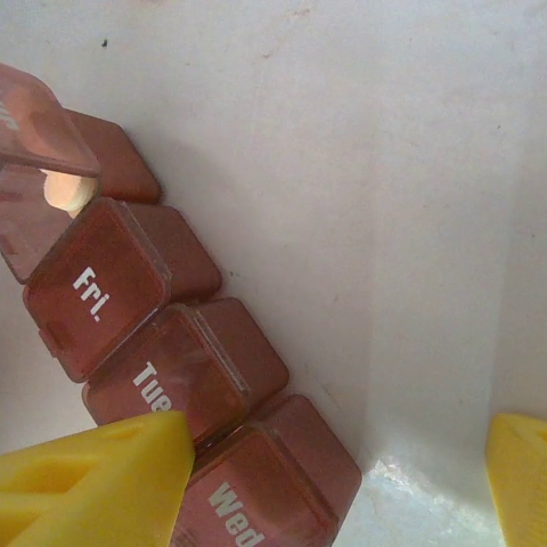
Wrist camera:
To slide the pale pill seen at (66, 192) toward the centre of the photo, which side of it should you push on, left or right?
left

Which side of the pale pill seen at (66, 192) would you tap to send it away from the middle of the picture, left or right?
right

